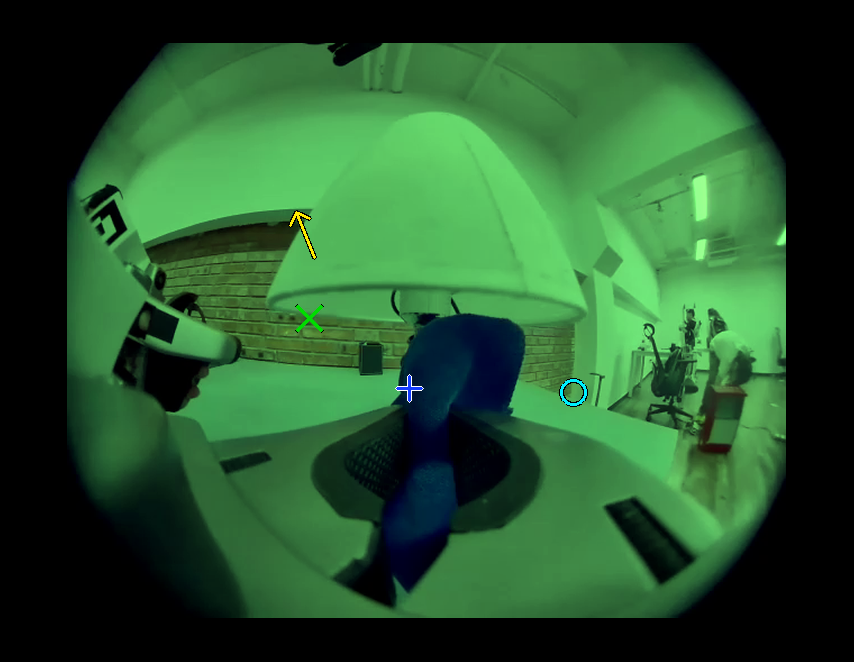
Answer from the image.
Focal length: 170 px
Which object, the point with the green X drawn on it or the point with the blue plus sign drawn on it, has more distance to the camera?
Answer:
the point with the green X drawn on it
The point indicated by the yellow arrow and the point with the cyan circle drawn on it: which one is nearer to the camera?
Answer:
the point indicated by the yellow arrow
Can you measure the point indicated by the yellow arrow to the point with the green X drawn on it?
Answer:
0.490 m
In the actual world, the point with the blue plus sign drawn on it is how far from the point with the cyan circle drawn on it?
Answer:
1.664 m
